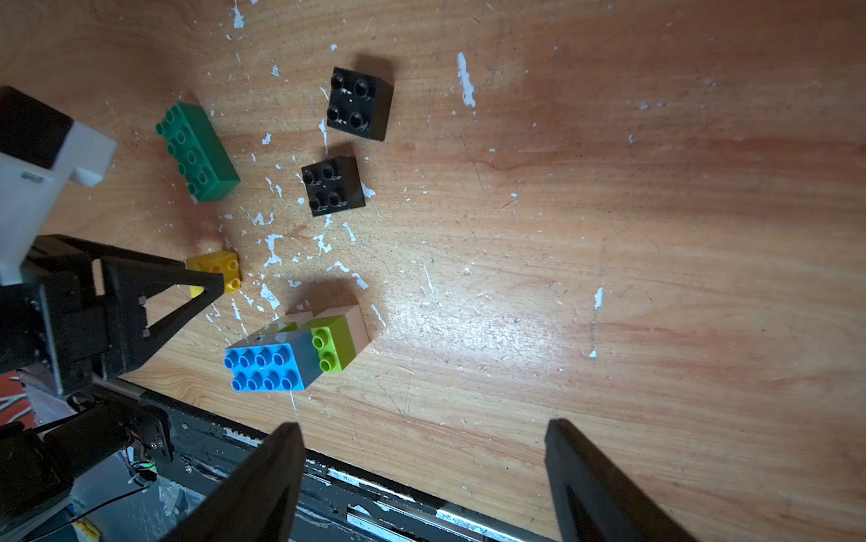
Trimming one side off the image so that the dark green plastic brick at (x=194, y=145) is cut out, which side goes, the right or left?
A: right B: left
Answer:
B: left
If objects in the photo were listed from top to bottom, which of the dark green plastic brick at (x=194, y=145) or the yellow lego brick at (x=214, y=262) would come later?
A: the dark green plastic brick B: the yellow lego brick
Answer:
B: the yellow lego brick
